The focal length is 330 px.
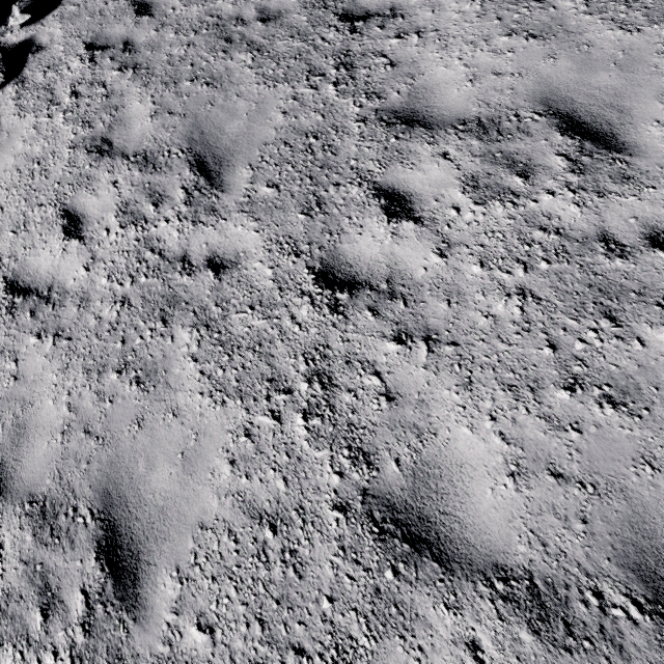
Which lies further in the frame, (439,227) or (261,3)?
(261,3)

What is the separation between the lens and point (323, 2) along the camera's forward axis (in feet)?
16.1

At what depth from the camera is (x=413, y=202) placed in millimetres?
3430

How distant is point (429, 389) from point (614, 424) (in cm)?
128

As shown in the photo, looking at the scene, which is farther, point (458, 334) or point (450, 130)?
point (450, 130)

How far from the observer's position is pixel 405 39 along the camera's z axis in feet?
14.1

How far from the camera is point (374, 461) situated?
2660 mm

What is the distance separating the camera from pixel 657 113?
3.15 meters

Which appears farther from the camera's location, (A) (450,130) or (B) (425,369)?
(A) (450,130)

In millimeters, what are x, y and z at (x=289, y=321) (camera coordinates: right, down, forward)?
(-416, -108, 3285)

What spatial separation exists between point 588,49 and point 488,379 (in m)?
3.88

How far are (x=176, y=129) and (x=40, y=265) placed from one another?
249 cm

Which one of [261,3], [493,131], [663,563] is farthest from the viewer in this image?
[261,3]

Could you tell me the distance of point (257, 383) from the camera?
3.12 metres

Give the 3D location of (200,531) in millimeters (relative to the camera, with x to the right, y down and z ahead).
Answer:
(-1093, 1664, 2766)

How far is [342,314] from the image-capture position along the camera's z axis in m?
3.19

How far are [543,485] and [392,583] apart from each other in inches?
49.8

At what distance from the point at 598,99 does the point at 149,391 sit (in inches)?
212

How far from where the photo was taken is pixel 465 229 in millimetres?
3189

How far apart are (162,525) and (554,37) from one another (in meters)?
6.44

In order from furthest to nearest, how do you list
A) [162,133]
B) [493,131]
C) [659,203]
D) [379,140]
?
[162,133] > [379,140] > [493,131] > [659,203]

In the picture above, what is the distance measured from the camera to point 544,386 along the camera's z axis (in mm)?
2555

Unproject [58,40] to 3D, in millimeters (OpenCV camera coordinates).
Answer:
(-4648, -4948, 5645)
